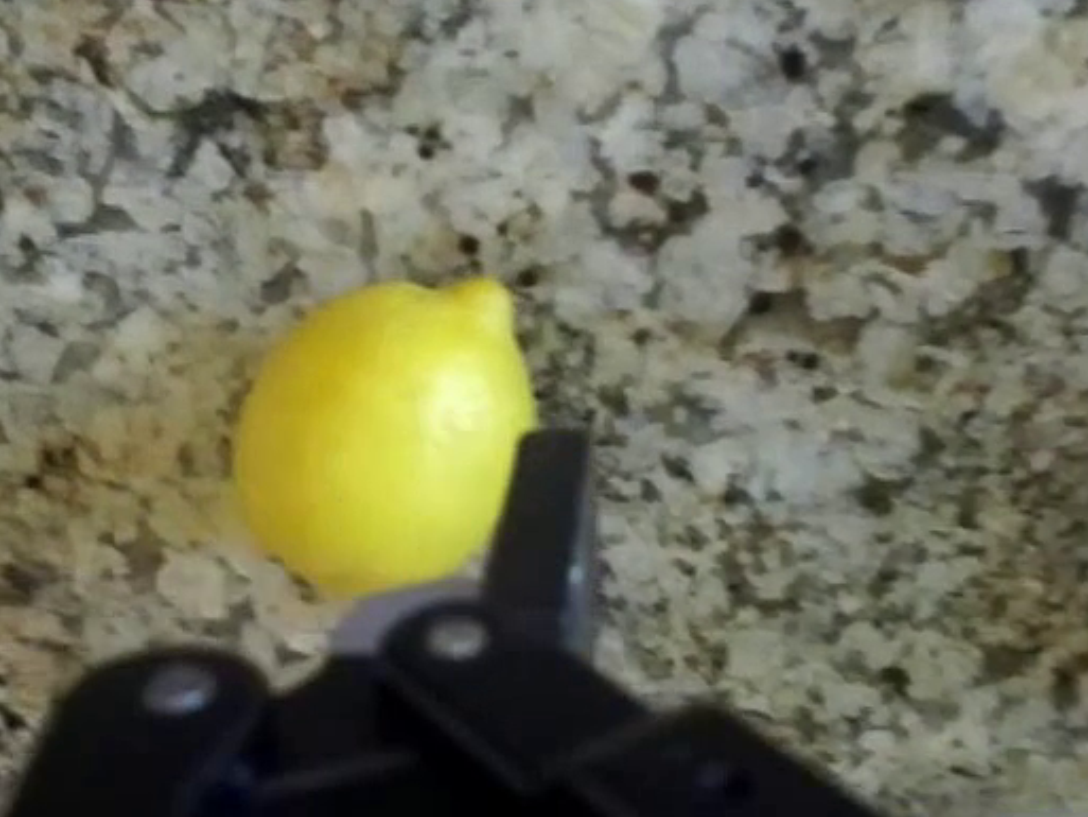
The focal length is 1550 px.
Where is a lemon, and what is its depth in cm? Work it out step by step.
Pixel: (391, 402)
Edge pixels: (233, 469), (534, 403)
Size in pixels = √((534 - 233)² + (469 - 403)²) = 308 px
Actual size ≈ 6.0 cm
Distance from the camera = focal length · actual size / size in pixels = 1550 · 6.0 / 308 = 30.2 cm
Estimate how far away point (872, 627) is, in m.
0.362
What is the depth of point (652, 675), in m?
0.369
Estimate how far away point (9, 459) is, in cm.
36.1
